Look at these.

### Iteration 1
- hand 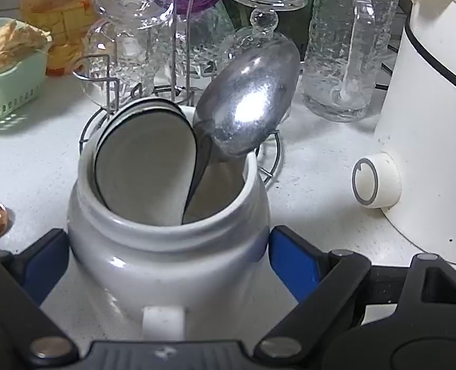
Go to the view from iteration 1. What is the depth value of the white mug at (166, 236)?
4.4 in

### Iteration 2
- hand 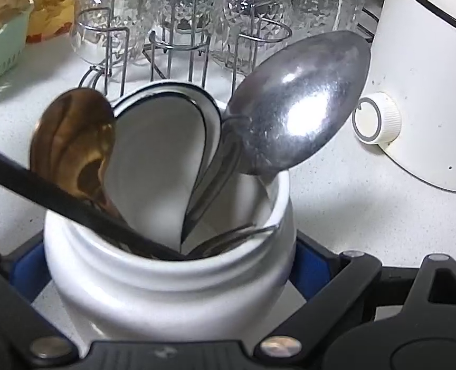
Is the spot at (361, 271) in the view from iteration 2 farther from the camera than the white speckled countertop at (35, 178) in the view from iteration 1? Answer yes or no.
no
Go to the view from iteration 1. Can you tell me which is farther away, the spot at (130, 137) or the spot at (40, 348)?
the spot at (130, 137)
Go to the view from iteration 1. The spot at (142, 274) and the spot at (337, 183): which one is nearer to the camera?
the spot at (142, 274)
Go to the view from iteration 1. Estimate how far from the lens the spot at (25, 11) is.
13.9 in
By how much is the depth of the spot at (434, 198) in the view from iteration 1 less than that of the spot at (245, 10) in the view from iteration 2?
2.0 in
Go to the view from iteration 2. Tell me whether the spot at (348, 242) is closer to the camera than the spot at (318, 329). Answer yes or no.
no
